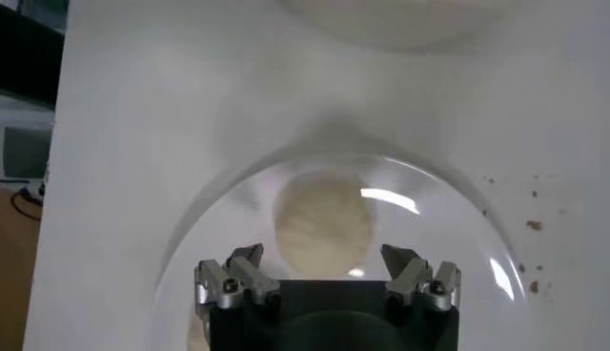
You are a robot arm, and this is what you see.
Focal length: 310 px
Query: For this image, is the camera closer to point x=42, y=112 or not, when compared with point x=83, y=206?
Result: No
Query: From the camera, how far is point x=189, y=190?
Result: Approx. 27.4cm
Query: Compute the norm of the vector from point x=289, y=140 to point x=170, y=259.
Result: Approx. 14.7cm
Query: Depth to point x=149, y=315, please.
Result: Approx. 26.3cm
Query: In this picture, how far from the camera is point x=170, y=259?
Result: Approx. 26.9cm
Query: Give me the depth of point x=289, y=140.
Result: Approx. 28.2cm
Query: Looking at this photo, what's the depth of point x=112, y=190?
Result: Approx. 27.1cm
